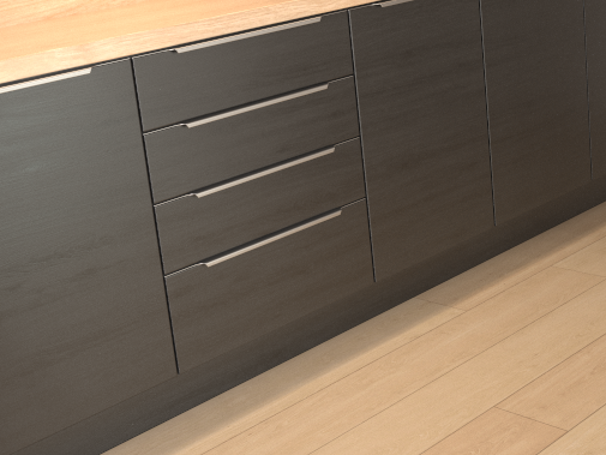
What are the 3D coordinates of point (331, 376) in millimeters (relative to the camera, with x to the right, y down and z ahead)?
(66, 341, 2476)

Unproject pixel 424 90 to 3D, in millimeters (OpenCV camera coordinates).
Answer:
(311, -351, 2714)

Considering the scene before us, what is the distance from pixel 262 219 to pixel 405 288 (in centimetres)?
61

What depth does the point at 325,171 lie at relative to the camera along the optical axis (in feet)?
8.23

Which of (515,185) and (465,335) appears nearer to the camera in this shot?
(465,335)

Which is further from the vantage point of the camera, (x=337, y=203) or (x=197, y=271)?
(x=337, y=203)

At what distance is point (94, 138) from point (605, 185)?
6.52ft

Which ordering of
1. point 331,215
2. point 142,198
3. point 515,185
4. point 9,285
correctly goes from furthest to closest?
point 515,185, point 331,215, point 142,198, point 9,285

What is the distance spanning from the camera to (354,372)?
2481 millimetres

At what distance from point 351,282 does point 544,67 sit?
940 millimetres

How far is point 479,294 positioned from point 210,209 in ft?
2.94

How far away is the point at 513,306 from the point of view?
9.01ft

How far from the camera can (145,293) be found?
220cm

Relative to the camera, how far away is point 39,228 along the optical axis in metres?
2.01

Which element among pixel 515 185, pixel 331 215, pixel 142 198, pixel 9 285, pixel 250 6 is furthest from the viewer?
pixel 515 185

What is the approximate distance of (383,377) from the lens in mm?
2443

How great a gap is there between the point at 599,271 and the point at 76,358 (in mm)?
1490

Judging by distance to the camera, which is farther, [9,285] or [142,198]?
[142,198]

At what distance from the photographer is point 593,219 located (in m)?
3.33

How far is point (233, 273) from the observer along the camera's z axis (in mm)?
2358

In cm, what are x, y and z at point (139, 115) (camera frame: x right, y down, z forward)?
(-33, -22, 213)

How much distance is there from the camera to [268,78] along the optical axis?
2343 millimetres

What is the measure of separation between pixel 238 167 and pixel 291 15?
366mm
